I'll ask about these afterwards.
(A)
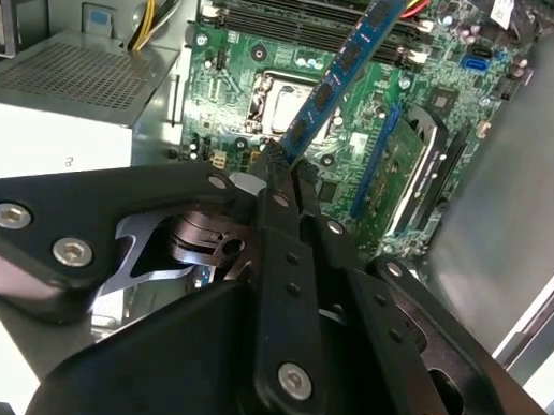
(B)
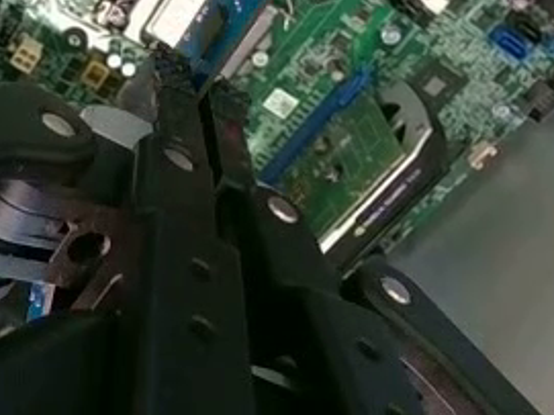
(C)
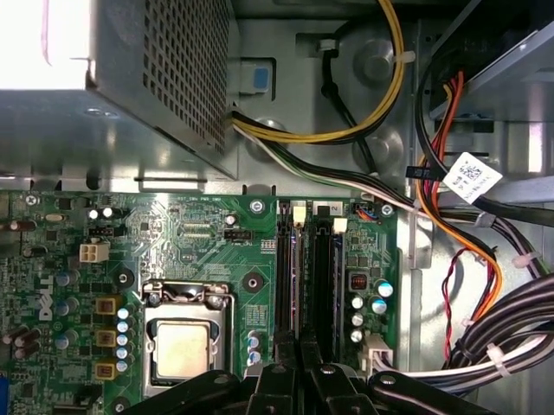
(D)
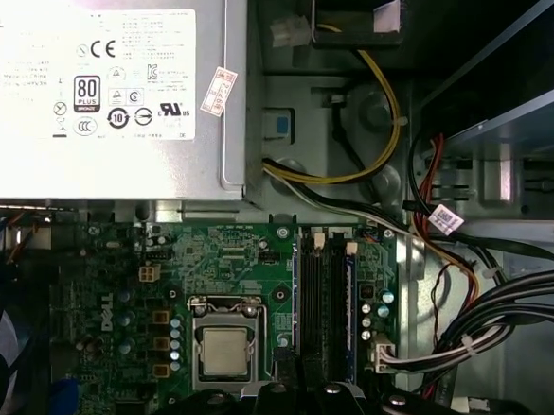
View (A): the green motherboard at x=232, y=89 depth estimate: 327 mm.
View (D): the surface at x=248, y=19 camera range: 125 mm.
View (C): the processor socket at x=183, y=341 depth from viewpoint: 189 mm.
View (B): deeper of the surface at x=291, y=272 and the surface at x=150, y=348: The surface at x=291, y=272.
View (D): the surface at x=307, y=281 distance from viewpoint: 253 mm.
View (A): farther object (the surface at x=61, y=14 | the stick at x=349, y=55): The surface at x=61, y=14.
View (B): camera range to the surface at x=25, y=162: 101 mm.
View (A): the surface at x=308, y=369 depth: 67 mm.
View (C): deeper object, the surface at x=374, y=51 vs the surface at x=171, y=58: The surface at x=374, y=51.
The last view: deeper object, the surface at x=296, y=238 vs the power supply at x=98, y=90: The surface at x=296, y=238.
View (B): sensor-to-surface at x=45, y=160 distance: 104 mm.
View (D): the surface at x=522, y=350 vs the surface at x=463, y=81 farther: The surface at x=522, y=350.
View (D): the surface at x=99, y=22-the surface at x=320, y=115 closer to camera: The surface at x=99, y=22.
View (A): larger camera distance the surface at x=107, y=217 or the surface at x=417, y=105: The surface at x=417, y=105.
